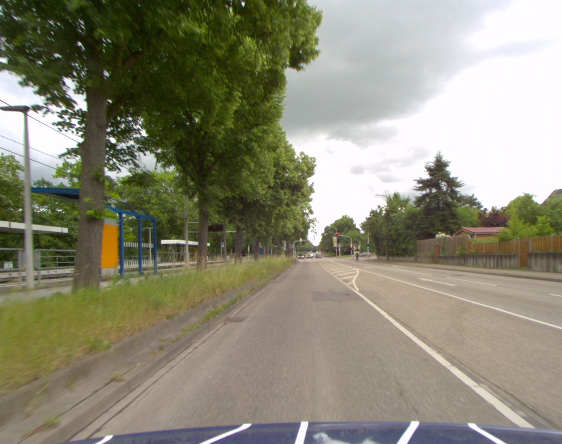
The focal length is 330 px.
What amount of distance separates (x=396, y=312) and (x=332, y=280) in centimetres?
1054

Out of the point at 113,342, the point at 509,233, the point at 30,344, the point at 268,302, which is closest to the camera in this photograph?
the point at 30,344

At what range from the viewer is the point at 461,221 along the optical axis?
40490 mm

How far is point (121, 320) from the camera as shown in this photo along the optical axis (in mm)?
5470

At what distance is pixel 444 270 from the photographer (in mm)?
23333

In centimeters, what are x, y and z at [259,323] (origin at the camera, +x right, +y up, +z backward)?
(-51, -251, -792)

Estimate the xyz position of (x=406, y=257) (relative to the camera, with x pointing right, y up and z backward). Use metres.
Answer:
(17.73, -4.93, -44.38)

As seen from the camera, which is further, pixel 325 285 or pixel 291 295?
pixel 325 285

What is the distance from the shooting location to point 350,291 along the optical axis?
13136 mm

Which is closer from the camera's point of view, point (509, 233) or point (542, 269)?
point (542, 269)

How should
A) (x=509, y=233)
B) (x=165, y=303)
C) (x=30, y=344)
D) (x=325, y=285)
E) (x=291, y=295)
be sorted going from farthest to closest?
(x=509, y=233) > (x=325, y=285) > (x=291, y=295) > (x=165, y=303) > (x=30, y=344)

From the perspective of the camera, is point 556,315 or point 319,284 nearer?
point 556,315

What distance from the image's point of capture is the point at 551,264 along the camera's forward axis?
17196 mm

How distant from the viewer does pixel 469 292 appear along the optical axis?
11314 mm

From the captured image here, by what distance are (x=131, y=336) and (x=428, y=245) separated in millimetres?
37187

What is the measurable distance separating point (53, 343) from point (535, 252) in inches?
926

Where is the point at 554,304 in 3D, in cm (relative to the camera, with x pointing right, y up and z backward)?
(778, -231, -849)

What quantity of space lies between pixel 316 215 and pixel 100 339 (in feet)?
192

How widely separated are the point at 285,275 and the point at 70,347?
73.9ft

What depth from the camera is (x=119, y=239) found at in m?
11.1

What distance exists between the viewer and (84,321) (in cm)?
506

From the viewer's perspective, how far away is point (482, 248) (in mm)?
25020

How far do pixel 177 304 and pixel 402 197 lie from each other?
171 feet
